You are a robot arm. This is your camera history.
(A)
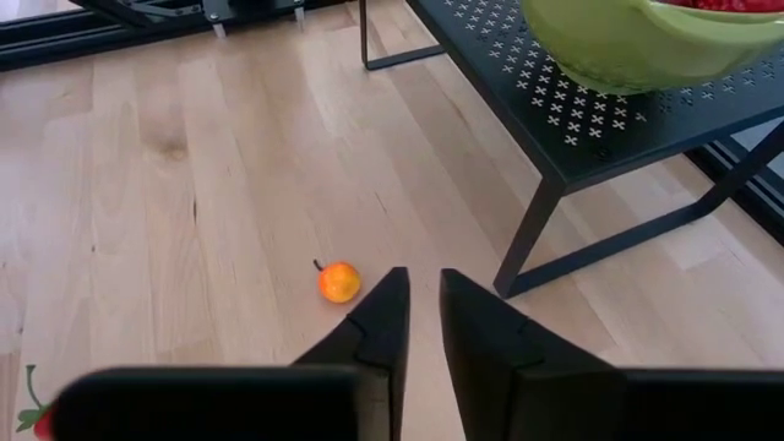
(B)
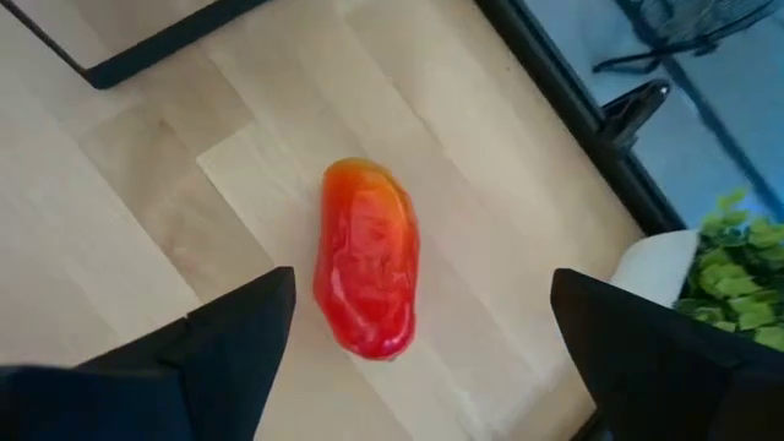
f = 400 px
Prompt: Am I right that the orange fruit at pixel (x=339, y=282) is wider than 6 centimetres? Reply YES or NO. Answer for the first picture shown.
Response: NO

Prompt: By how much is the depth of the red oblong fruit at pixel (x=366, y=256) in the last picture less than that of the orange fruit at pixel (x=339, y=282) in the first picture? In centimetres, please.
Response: 8.8 centimetres

